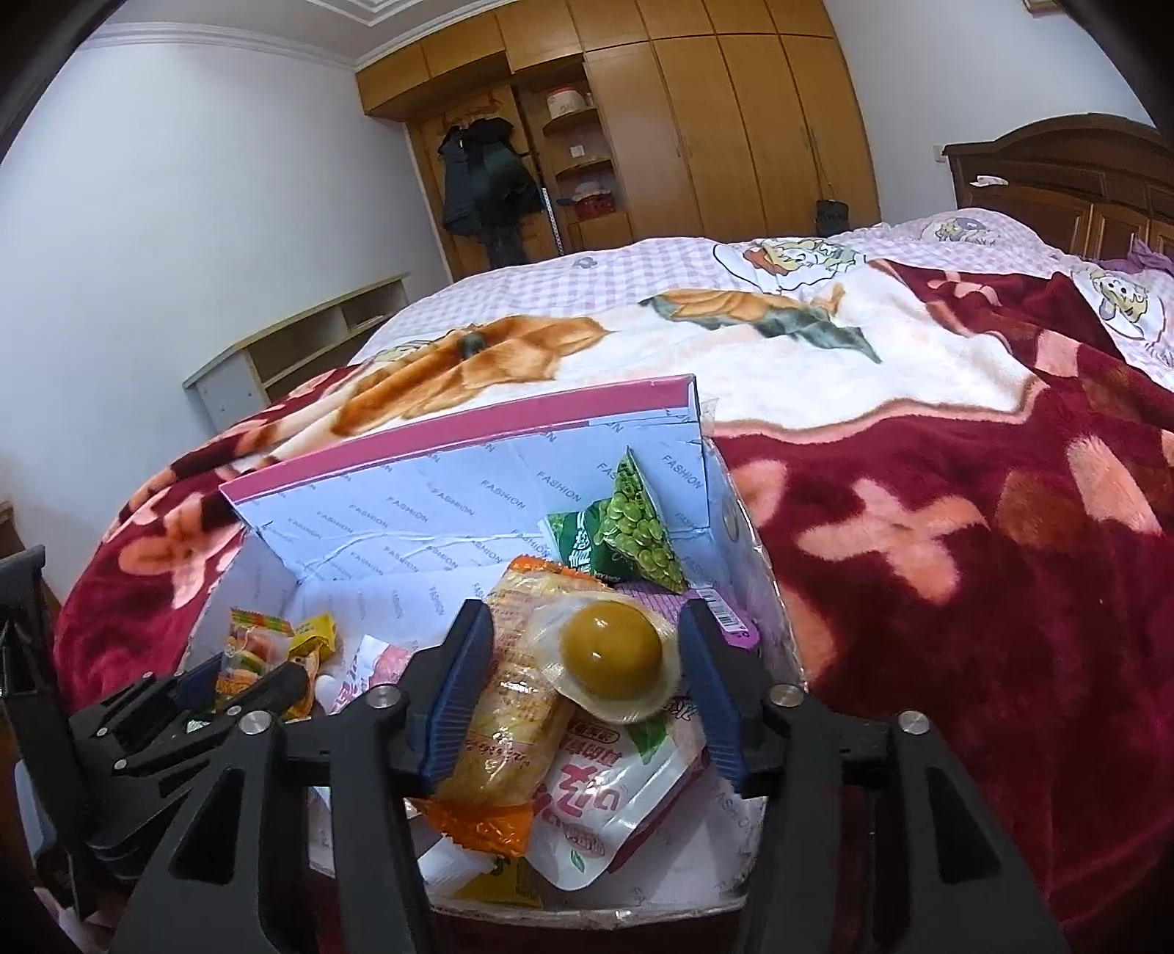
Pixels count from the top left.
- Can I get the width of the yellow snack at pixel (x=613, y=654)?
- Roughly 2.7 cm
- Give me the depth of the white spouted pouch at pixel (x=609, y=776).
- Roughly 10.4 cm
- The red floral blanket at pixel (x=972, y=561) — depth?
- Roughly 12.9 cm
